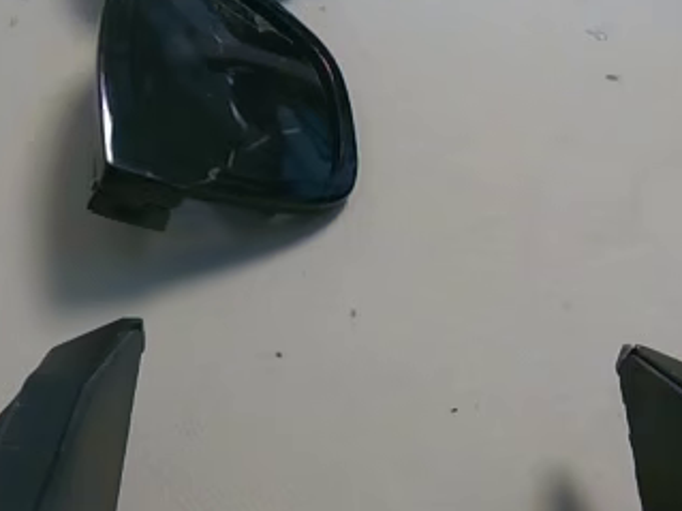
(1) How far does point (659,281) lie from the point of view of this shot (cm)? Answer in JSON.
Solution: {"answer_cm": 17.0}
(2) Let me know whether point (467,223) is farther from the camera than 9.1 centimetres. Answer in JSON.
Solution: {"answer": true}
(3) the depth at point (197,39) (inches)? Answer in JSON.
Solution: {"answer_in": 6.6}
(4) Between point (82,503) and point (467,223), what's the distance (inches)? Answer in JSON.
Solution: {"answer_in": 4.0}
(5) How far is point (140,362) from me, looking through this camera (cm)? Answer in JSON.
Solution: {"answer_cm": 13.4}
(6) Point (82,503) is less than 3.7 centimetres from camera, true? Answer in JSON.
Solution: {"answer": false}
